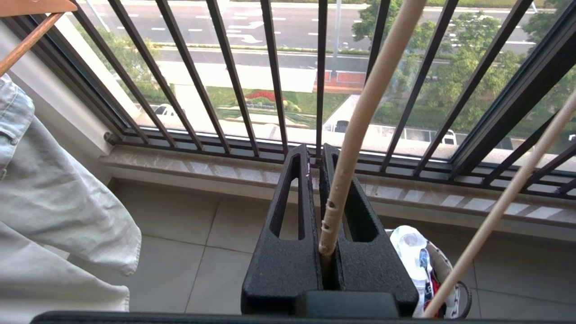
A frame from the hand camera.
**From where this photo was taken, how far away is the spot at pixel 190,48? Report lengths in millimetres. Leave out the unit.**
826

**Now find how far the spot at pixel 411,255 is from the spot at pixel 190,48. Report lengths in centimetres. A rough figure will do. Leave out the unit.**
89

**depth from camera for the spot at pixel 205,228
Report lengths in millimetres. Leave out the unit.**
1449

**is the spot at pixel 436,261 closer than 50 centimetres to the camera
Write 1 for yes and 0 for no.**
0

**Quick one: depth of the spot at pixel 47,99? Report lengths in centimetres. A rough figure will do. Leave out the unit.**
107

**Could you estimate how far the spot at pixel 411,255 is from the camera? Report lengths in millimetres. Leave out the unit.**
890

